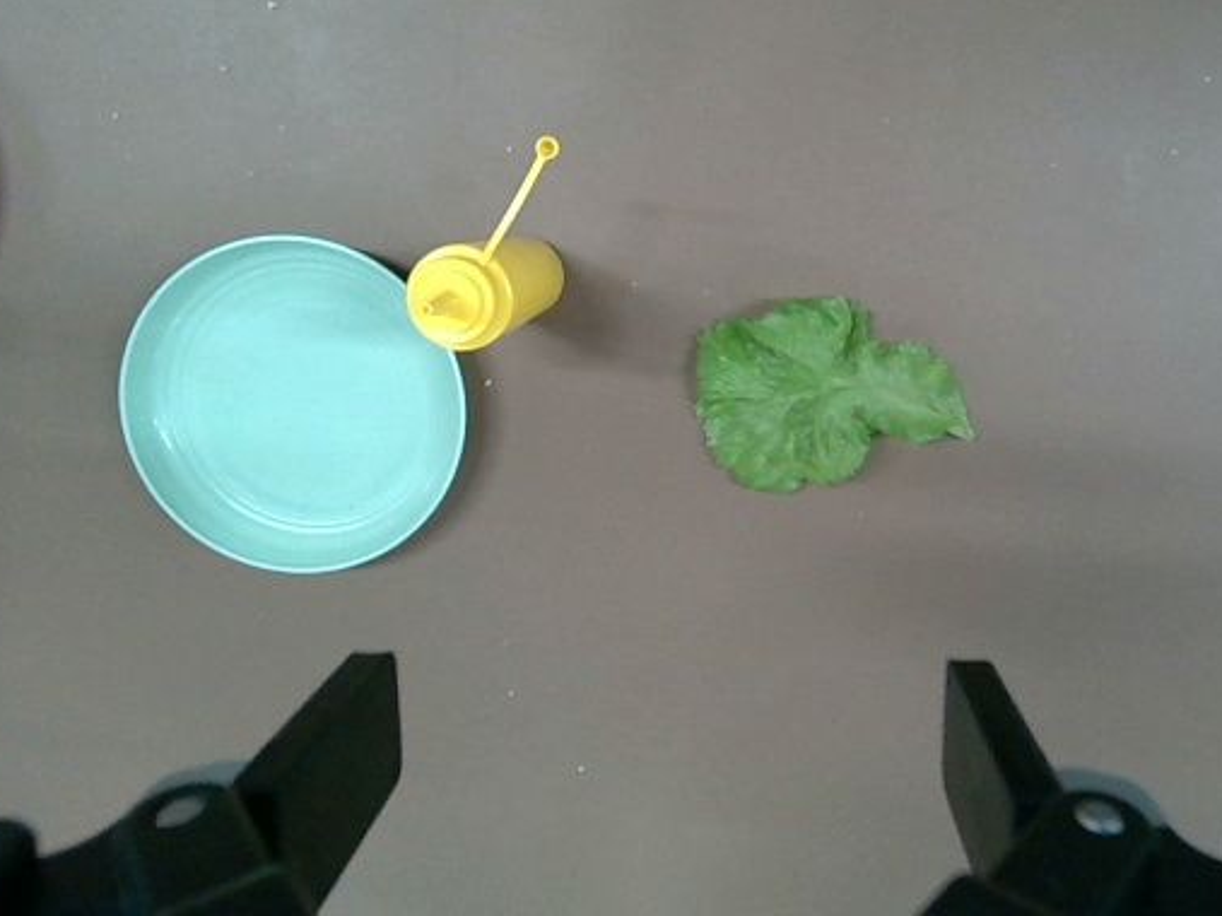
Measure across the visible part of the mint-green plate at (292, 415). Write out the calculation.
True span ~ 19.8 cm
Edge pixels: (191, 264), (390, 548)
Apparent span = sqrt((390 - 191)**2 + (548 - 264)**2) = 347 px
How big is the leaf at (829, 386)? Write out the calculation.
True span ~ 14.4 cm
Edge pixels: (705, 423), (936, 355)
Apparent span = sqrt((936 - 705)**2 + (423 - 355)**2) = 241 px
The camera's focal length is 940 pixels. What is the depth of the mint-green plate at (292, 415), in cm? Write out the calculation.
Depth = focal length * true span / apparent span = 940 * 19.8 / 347 = 53.6 cm
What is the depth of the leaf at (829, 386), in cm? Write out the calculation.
Depth = focal length * true span / apparent span = 940 * 14.4 / 241 = 56.2 cm
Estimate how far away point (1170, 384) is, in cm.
56.7
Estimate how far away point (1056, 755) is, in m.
0.599
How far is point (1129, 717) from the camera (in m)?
0.596
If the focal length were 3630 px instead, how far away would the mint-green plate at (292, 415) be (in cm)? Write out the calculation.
Depth = focal length * true span / apparent span = 3630 * 19.8 / 347 = 207.1 cm
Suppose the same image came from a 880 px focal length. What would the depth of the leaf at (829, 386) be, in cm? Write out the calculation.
Depth = focal length * true span / apparent span = 880 * 14.4 / 241 = 52.6 cm
